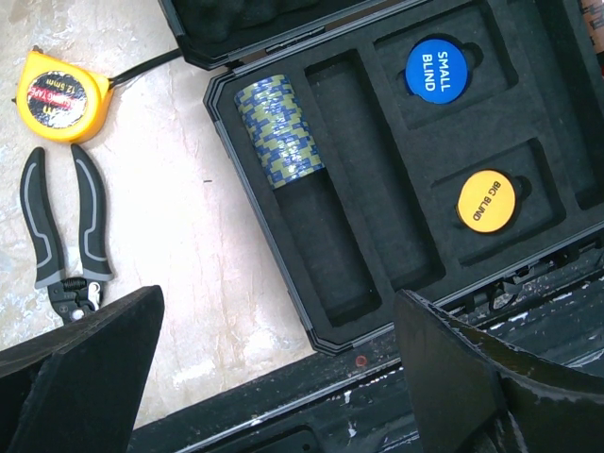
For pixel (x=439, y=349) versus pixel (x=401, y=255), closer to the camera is pixel (x=439, y=349).
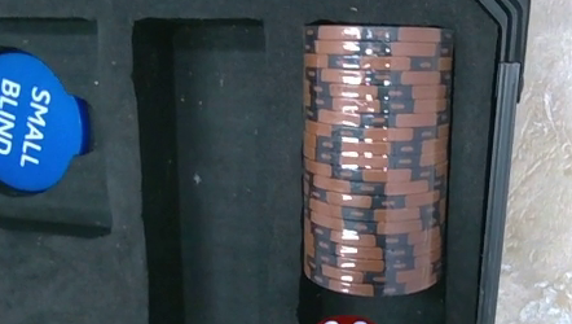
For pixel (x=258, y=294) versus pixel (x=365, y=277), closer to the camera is pixel (x=365, y=277).
